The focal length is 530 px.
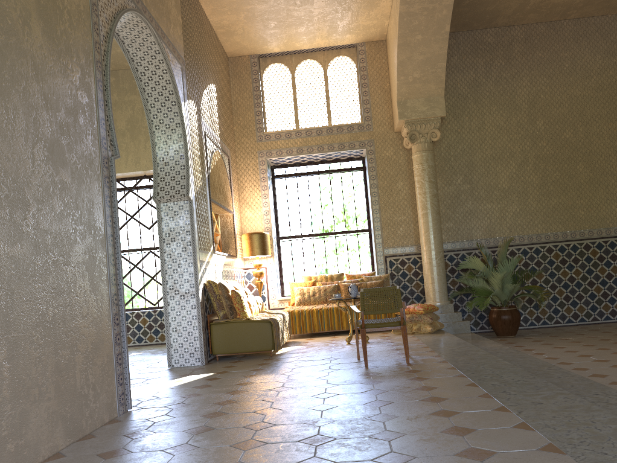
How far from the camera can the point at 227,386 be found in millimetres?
7469

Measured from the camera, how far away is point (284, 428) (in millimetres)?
4984

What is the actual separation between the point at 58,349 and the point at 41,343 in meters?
0.29

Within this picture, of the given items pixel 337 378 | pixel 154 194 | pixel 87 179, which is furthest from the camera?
pixel 154 194

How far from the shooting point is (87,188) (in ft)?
19.6

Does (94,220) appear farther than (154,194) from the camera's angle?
No

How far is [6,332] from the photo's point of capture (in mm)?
4265

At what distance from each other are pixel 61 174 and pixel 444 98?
10.7 m

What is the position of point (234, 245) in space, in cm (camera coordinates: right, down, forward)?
(-192, 37, 1389)

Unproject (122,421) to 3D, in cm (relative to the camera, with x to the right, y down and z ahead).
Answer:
(-207, 211, 585)

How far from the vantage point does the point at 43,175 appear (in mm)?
5100

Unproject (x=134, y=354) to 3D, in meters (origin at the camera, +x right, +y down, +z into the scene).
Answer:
(-4.22, 2.98, 12.80)

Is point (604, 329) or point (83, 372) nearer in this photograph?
point (83, 372)

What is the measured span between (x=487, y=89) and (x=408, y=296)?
6110 mm

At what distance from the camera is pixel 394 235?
582 inches

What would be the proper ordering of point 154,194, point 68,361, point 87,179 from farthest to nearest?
point 154,194 → point 87,179 → point 68,361

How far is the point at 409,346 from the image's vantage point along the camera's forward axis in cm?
1004

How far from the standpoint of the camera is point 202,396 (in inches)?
271

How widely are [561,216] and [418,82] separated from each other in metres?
5.34

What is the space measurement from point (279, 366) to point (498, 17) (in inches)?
441

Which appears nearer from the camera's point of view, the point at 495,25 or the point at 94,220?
the point at 94,220

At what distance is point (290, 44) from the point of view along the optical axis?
15108 mm

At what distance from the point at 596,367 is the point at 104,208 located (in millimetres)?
7720
